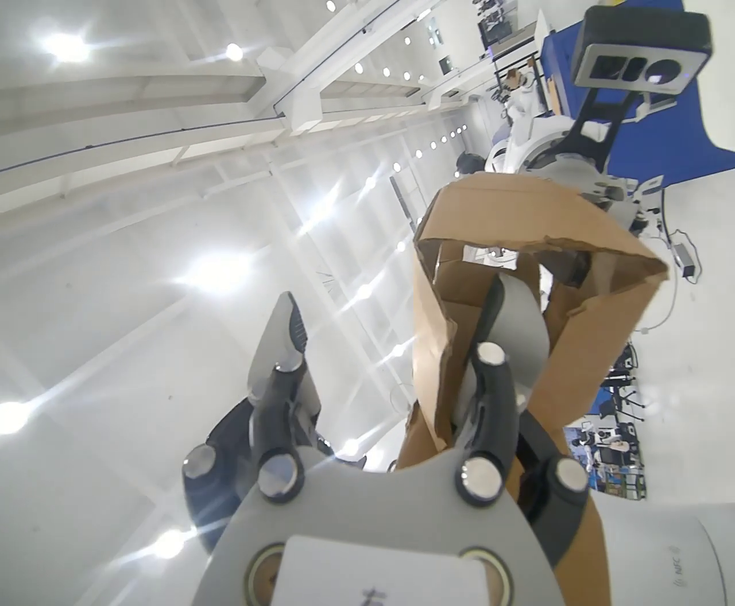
Tell me the distance between the spot at 402,369 and the spot at 132,454. Report lengths in m. Reply in plain English. It's about 3.88 metres.
How far is the spot at 115,371 from the spot at 95,277? Report lengths in m. Reply in plain English. Best guess: 0.93 metres.
Now find how far the spot at 366,387 is from the spot at 369,423. Report lengths in m. Reply in plain English. It comes to 0.58 metres.
Report the depth value at the spot at 95,277. Report lengths in m. Reply in plain English. 2.44 metres, roughly.
In this picture, how far from the camera is the spot at 251,55? Report lengths in m. Reply in plain English. It's about 3.58 metres away.
Which is the closer of the two, the spot at 115,371 or the spot at 402,369? Reply in plain English. The spot at 115,371 is the nearer one.
How much distance separates the camera from the spot at 132,454? Report lengths in m. Reply in plain English. 2.45 metres.
